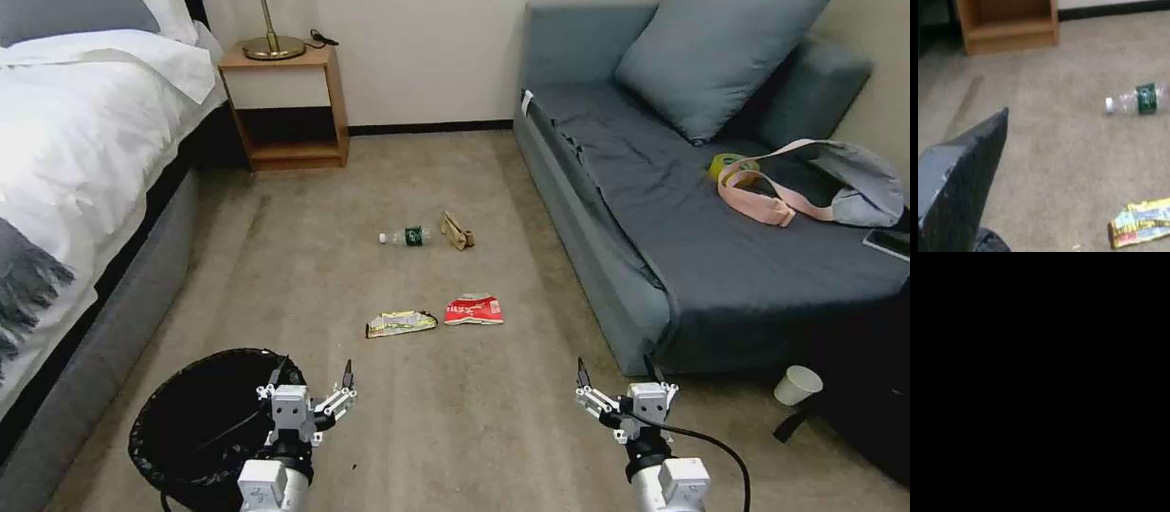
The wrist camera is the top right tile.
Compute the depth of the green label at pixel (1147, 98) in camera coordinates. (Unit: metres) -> It's roughly 0.877 metres from the lens.
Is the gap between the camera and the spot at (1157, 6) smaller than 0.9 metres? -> No
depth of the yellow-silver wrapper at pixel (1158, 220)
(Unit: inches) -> 23.5 inches.
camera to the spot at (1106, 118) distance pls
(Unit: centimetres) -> I'd estimate 92.5 centimetres.
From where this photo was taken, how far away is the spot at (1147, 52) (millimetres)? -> The depth is 1255 millimetres.
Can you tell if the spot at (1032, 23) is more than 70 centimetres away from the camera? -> Yes
